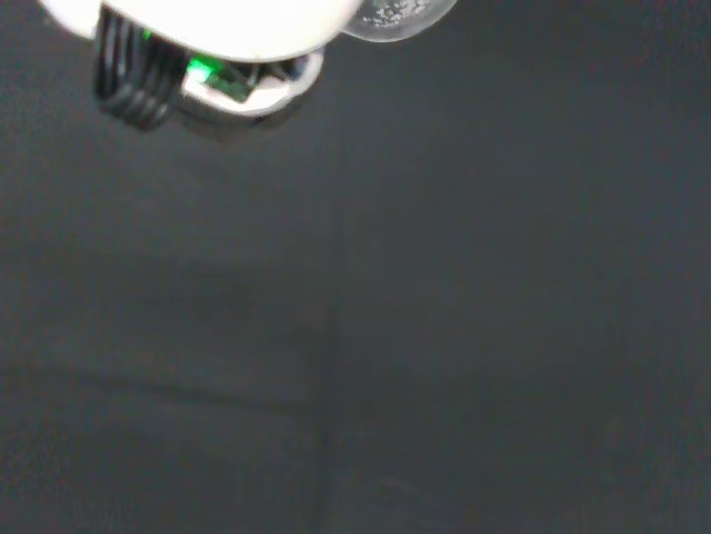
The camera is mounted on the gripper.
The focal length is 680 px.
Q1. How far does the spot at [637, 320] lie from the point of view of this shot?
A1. That's 50.1cm.

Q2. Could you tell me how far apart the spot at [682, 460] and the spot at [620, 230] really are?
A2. They're about 17.3cm apart.

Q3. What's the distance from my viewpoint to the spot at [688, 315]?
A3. Roughly 52.1cm from the viewpoint.

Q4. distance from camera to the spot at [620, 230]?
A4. I'd say 53.1cm.

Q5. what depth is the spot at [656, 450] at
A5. 46.2cm, roughly.

